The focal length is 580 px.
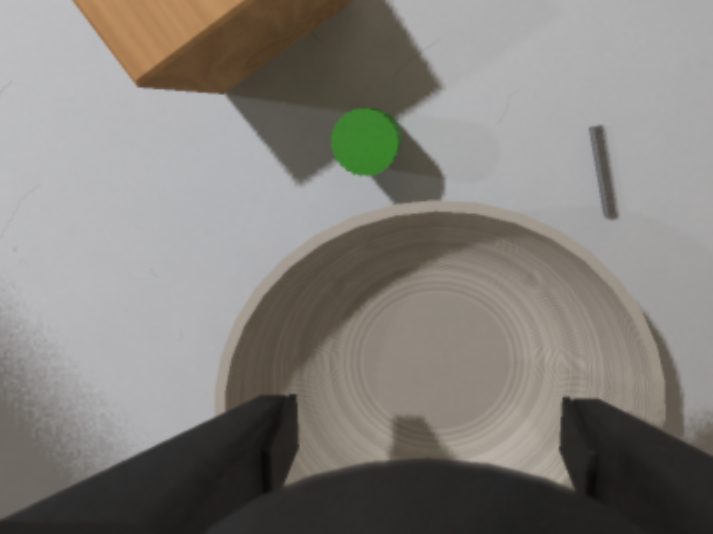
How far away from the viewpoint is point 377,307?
203 mm

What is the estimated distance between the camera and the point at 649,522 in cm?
8.6

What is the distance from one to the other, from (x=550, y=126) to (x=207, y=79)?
107 millimetres

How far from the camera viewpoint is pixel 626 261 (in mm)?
193

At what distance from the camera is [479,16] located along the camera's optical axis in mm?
178

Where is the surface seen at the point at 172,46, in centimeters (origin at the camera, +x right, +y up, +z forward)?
(-4.0, 4.9, 13.3)

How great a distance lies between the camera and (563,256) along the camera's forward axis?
0.528ft

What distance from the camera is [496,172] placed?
191mm

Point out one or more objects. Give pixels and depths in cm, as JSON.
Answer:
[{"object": "bowl", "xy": [440, 340], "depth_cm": 20.4}, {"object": "cap", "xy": [367, 140], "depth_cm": 16.2}]

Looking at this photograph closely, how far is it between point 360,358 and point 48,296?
0.112 m

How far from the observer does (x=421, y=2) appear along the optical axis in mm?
180

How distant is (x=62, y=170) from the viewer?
0.208 m

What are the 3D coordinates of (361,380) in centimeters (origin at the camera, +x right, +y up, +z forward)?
(0.3, -4.1, 21.1)
